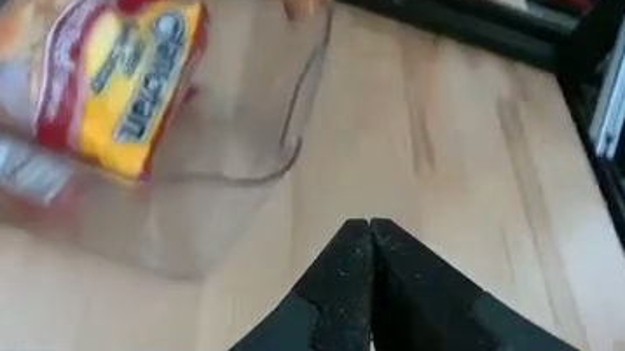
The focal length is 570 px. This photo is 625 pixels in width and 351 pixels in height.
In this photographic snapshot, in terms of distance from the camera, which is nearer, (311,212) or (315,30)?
(311,212)

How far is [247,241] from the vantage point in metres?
0.34

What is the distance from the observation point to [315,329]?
0.213ft

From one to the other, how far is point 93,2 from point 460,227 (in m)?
0.28

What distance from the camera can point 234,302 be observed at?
317 mm

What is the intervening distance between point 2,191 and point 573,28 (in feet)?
1.88

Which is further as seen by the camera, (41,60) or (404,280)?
(41,60)

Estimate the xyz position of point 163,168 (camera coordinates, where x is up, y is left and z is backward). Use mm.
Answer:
(5, 93, -354)

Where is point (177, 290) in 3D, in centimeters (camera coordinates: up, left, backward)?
(-6.2, 7.3, -30.9)

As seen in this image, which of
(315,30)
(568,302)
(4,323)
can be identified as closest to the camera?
(4,323)

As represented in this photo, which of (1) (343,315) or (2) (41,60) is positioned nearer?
(1) (343,315)

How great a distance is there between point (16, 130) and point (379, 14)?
0.38 meters

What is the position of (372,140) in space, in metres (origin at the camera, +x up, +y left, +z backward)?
(0.028, -0.047, -0.440)

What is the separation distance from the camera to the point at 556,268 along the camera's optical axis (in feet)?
1.40

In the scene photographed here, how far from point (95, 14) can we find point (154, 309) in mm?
158

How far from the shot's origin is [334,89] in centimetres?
46.0

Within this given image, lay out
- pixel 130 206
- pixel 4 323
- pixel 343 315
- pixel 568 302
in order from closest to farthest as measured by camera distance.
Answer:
pixel 343 315, pixel 4 323, pixel 130 206, pixel 568 302

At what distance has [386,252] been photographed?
0.09 m

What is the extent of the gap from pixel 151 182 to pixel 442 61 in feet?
1.05

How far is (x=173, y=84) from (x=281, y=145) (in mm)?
125

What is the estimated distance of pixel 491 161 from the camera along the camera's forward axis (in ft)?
1.56

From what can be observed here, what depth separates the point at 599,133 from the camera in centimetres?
54.4

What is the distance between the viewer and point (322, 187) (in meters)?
0.39
